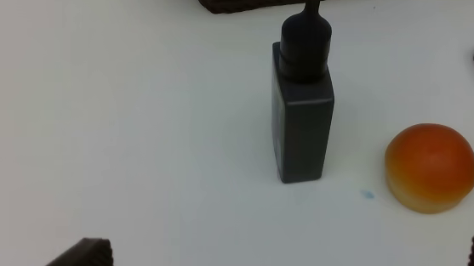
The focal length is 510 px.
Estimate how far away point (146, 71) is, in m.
0.495
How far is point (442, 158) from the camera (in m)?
0.373
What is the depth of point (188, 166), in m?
0.426
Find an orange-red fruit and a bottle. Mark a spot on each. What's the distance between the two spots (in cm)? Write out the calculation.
Orange-red fruit: pixel (430, 159), depth: about 37.3 cm
Bottle: pixel (303, 97), depth: about 33.1 cm
Difference in the image plane: about 10.3 cm
Depth difference = 37.3 - 33.1 = 4.2 cm
Distance = sqrt(difference in the image plane^2 + depth difference^2) = sqrt(10.3^2 + 4.2^2) = 11.1 cm
